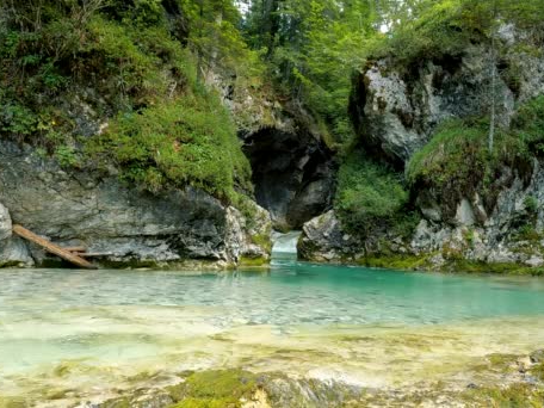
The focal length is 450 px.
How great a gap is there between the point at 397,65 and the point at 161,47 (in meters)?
10.3

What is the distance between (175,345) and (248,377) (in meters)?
1.39

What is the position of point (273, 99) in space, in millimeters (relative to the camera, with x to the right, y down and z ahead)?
(115, -5786, 25015)

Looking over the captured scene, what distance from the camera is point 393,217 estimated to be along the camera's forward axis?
1785 cm

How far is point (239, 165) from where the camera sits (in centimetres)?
1604

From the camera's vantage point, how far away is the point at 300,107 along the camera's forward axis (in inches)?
1043

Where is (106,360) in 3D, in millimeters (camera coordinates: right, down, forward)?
(-1194, 1136, 3318)

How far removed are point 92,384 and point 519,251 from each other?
15.3 metres

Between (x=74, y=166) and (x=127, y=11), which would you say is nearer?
(x=74, y=166)

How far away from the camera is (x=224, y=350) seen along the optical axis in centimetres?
372

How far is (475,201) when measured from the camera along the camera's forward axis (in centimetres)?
1565

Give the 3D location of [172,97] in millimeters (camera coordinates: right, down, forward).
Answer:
(-2908, -3129, 13346)

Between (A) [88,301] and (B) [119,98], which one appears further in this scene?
(B) [119,98]

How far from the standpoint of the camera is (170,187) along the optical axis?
456 inches

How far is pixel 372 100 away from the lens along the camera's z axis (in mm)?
19402

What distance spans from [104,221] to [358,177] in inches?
511

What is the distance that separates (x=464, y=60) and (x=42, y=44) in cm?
1496

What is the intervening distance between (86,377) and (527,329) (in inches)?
184

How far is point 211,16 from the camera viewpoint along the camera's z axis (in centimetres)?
1907

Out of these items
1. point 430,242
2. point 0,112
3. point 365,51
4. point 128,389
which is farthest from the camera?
point 365,51

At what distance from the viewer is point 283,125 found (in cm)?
2521

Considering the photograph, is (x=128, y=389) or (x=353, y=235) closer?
(x=128, y=389)

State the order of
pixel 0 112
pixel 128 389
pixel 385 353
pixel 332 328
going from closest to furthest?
pixel 128 389
pixel 385 353
pixel 332 328
pixel 0 112
